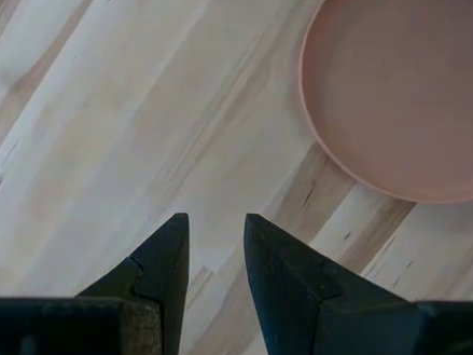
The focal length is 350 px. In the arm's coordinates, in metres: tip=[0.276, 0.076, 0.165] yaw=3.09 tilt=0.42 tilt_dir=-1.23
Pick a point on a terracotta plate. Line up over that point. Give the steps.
Terracotta plate: pixel (415, 67)
Going straight down, the gripper lands at: (238, 200)
Error right in the picture ≈ 0.135 m
Error up in the picture ≈ 0.101 m
Picture right, in the arm's axes = (cos(yaw), sin(yaw)) = (cos(3.09), sin(3.09)) = (-0.999, 0.052)
Picture up, in the arm's axes = (-sin(yaw), cos(yaw)) = (-0.052, -0.999)
Move = error right × picture right + error up × picture up = 0.135 × (-0.999, 0.052) + 0.101 × (-0.052, -0.999) = (-0.140, -0.094) m
Target = tip + move = (0.276, 0.076) + (-0.140, -0.094) = (0.136, -0.018) m
Length of the move = √((-0.140)² + (-0.094)²) = 0.169 m
Lined up before moving (within 0.02 m)? 0.169 ≥ 0.02, so no
